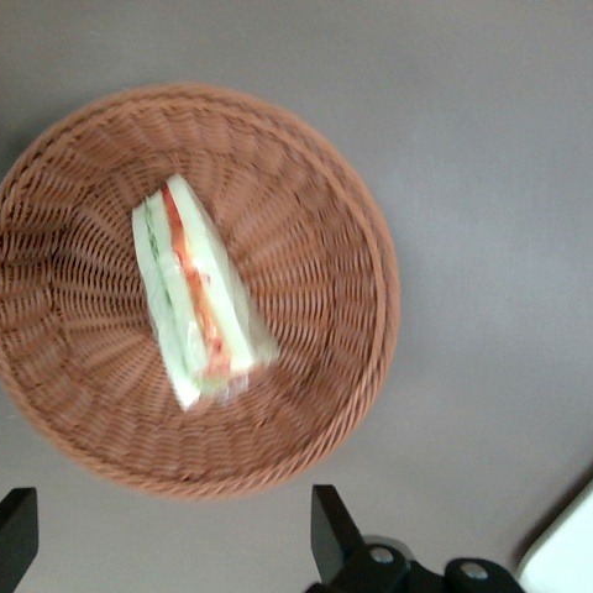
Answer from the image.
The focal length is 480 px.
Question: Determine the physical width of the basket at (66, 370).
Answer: It measures about 28.9 centimetres.

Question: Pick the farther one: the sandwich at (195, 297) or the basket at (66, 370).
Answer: My answer is the basket.

